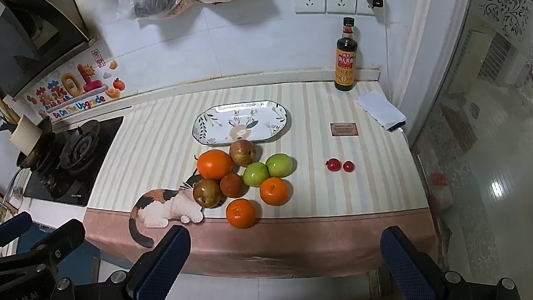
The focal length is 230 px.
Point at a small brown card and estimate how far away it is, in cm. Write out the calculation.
Position in the image: (344, 129)
Edge pixels: (330, 129), (357, 129)
Size in the image = 357 − 330 = 27 px
Real size ≈ 7.6 cm
Depth = focal length × real size / size in the image = 230 × 7.6 / 27 = 64.7 cm
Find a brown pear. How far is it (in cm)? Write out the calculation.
Position in the image: (207, 192)
Edge pixels: (201, 179), (214, 207)
Size in the image = √((214 − 201)² + (207 − 179)²) = 31 px
Real size ≈ 6.8 cm
Depth = focal length × real size / size in the image = 230 × 6.8 / 31 = 50.5 cm
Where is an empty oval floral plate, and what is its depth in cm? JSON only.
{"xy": [241, 123], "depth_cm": 65.6}
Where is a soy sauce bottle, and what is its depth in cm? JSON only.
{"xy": [346, 57], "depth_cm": 61.3}
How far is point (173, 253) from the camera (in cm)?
9.3
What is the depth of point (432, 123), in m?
0.628
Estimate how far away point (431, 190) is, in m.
0.658
